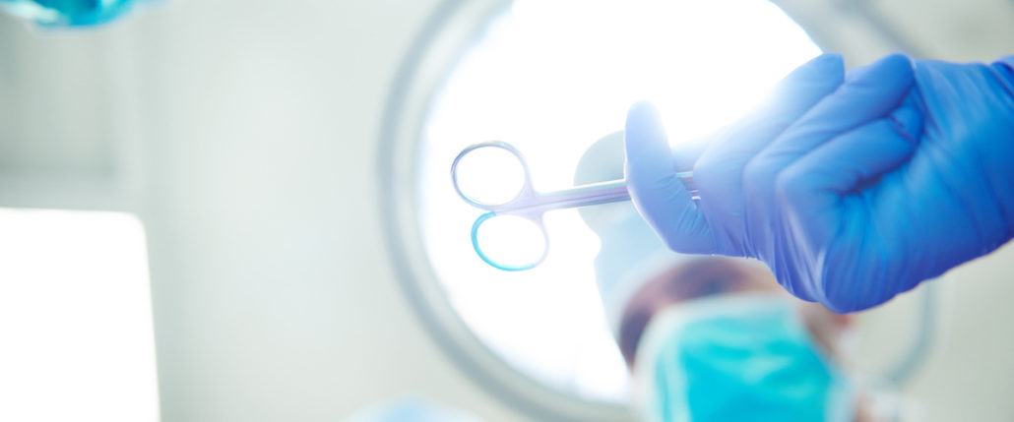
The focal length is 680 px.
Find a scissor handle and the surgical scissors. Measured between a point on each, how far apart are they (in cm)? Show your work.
Scissor handle: pixel (492, 145), depth ≈ 30.3 cm
Surgical scissors: pixel (539, 202), depth ≈ 30.3 cm
Gap in the image plane ≈ 3.3 cm
Depth gap = 30.3 - 30.3 = 0.0 cm
Distance = sqrt(gap in the image plane^2 + depth gap^2) = sqrt(3.3^2 + 0.0^2) = 3.3 cm
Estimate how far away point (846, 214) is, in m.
0.288
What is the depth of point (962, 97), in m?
0.282
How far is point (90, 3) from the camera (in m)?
0.377
